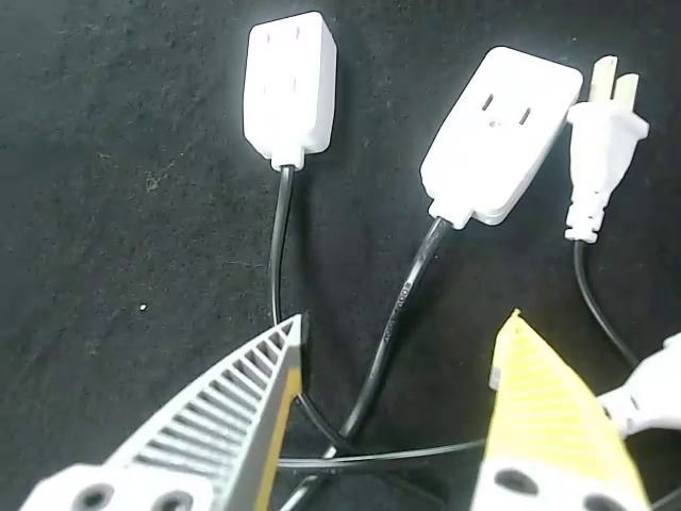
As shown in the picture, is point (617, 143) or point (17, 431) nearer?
point (617, 143)

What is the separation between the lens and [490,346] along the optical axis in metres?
0.144

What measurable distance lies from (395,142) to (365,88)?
0.026 m

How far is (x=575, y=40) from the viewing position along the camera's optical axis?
16.3 cm

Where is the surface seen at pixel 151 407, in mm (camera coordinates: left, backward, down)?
(62, -169, 55)

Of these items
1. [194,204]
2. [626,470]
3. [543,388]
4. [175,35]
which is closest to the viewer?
[626,470]

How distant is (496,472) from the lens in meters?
0.075

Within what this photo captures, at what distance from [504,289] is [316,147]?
78mm

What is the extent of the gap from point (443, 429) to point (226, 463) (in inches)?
3.15

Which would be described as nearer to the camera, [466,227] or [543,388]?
[543,388]

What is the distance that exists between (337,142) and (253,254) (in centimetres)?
5.1

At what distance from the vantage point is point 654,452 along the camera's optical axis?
0.413ft

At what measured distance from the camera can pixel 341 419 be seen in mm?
150

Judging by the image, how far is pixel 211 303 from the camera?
0.570ft

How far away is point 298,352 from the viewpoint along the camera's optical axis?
11.4 centimetres

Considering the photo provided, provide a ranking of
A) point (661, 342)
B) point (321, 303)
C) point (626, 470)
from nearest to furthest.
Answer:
point (626, 470) → point (661, 342) → point (321, 303)

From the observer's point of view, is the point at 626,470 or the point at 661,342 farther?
the point at 661,342

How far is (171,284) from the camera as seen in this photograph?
0.180 metres

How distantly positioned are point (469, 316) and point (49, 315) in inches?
6.28

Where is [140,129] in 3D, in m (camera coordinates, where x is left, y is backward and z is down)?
(0.080, -0.205, -0.051)

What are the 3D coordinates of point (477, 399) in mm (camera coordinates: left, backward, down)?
(-43, -141, 43)

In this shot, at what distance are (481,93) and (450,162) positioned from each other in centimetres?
2.4

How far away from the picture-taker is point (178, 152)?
7.74 inches
